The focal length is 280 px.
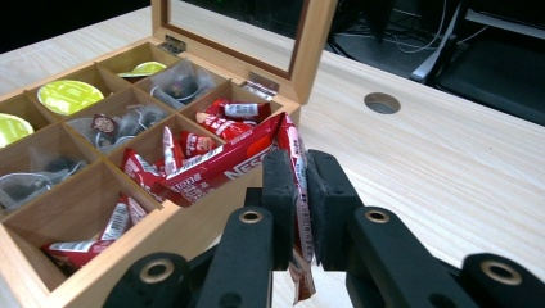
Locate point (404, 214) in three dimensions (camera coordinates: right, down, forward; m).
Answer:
(0.126, 0.059, 0.266)

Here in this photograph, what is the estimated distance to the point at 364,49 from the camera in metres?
1.804

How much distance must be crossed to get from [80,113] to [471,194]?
1.260ft

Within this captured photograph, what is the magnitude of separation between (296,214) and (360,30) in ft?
7.273

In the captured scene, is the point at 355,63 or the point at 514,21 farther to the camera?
the point at 514,21

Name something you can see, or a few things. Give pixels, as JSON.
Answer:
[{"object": "red sachet", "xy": [241, 157]}]

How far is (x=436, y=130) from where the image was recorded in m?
0.352

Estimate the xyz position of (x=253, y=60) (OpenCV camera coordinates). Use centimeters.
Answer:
(-1.8, -9.2, 27.6)

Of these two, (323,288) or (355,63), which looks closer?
(323,288)

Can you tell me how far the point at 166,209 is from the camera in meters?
0.180

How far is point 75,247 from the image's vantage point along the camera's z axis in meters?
0.195

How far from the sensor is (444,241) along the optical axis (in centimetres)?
24.8

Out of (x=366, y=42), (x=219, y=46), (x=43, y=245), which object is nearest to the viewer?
(x=43, y=245)

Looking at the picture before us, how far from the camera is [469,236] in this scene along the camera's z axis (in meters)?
0.252

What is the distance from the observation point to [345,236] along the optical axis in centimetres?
7.4

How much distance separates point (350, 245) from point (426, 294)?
26 millimetres

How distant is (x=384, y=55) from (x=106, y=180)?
1.858 m

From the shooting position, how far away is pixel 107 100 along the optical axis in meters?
0.262
